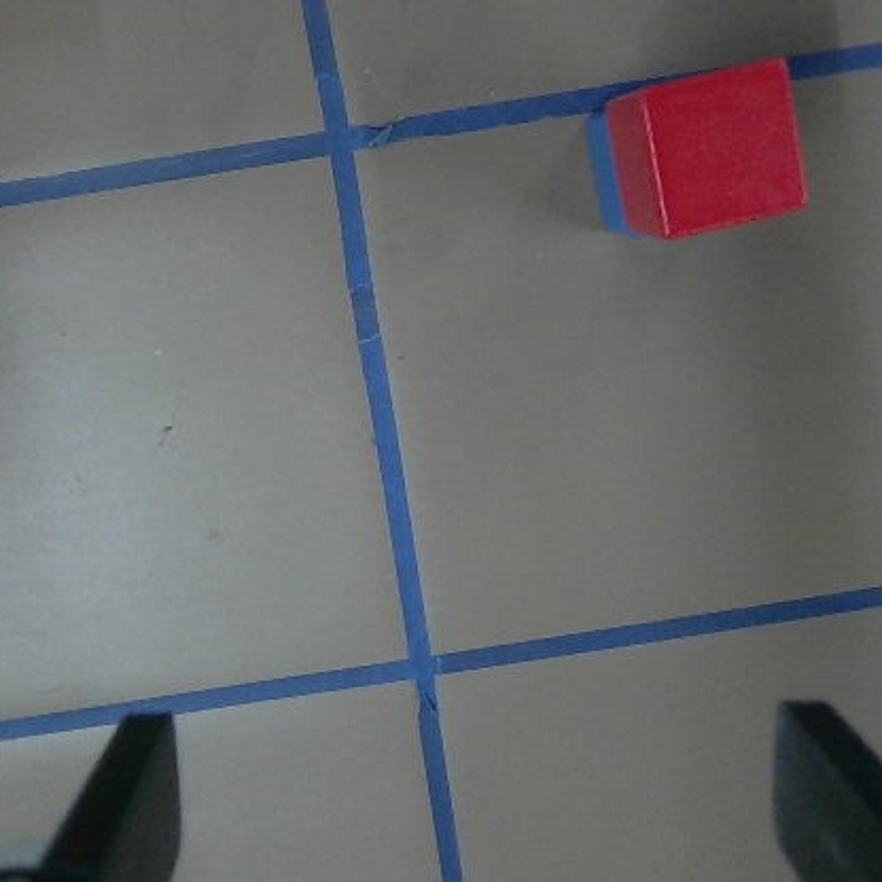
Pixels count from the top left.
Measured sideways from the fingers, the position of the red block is 8.9 cm right.
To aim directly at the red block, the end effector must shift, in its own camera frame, up.
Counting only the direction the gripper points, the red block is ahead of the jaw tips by 17.8 cm.
